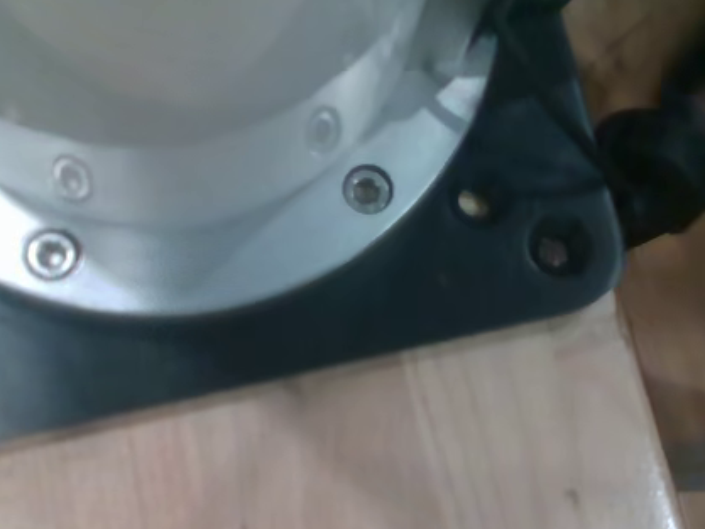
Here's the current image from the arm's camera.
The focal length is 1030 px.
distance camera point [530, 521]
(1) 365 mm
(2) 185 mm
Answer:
(2)
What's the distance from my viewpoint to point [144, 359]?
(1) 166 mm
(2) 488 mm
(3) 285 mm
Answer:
(1)
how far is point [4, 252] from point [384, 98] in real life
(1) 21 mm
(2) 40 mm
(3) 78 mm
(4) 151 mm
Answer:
(3)
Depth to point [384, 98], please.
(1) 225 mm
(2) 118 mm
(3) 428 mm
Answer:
(2)
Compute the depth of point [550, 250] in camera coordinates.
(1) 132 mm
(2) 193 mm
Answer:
(2)
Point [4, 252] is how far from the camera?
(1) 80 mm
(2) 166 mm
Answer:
(2)
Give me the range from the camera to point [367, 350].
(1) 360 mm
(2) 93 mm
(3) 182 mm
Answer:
(3)
